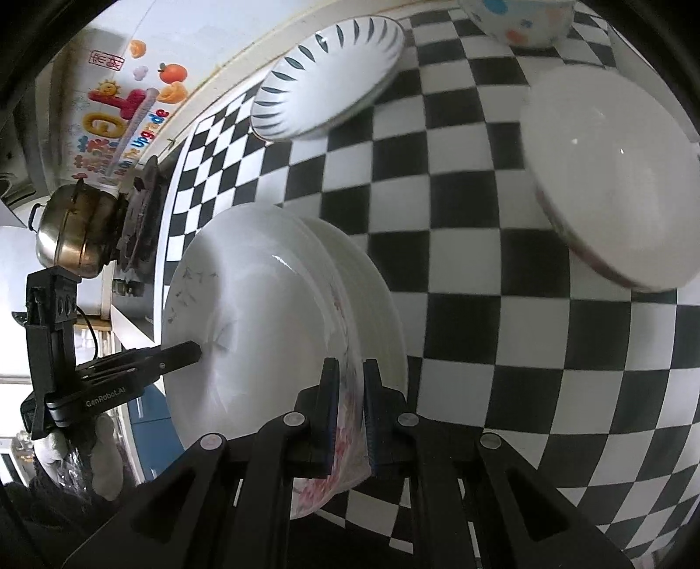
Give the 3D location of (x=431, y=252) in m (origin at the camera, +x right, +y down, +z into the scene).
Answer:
(0.050, -0.026, 0.153)

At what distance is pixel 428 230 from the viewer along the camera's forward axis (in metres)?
0.15

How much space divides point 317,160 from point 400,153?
2.96 inches

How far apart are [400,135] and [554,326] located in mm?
159

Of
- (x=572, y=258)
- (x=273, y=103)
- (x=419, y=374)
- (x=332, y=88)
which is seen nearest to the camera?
(x=572, y=258)

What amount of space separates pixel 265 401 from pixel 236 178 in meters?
0.24

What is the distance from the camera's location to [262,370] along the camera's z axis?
0.18 metres

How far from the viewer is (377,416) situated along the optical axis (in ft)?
0.26

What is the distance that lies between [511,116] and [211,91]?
484 mm

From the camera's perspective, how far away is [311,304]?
164mm

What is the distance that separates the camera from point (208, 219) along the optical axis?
29.6 centimetres

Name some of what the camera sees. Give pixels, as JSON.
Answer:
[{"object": "white bowl", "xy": [608, 184]}, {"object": "wall stickers", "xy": [127, 110]}]

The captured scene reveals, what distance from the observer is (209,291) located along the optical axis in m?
0.20

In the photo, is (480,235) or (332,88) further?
(332,88)

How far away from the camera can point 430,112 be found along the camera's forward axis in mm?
154

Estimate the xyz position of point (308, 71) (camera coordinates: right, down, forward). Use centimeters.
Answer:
(-4.5, -25.4, 22.4)

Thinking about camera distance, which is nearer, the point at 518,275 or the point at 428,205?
the point at 518,275

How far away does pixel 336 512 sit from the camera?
17.5 cm
